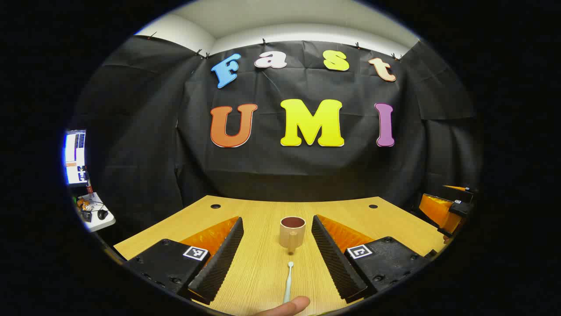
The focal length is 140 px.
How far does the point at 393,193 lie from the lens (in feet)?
2.197

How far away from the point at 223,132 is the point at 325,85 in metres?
0.669

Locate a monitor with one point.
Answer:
(75, 157)

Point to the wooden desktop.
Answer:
(263,272)

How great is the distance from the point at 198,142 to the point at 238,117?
288 mm

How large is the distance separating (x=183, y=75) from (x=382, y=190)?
5.195ft

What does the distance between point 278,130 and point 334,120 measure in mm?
312

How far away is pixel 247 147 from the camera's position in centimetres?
72.2

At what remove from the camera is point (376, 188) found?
0.681m

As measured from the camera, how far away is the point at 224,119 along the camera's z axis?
0.730 metres

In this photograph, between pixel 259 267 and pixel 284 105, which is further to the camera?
pixel 284 105

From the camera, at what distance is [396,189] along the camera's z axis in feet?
2.175

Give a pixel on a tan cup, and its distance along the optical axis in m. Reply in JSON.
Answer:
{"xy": [292, 233], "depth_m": 0.308}

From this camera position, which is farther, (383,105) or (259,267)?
(383,105)

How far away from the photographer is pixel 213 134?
0.732 meters

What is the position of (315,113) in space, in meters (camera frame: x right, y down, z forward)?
(0.195, -0.293, 0.685)

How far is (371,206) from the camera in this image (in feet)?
1.905

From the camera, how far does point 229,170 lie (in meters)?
0.728

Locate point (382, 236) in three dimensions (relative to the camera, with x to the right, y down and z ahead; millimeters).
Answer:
(366, 298, 324)

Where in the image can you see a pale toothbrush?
(288, 283)
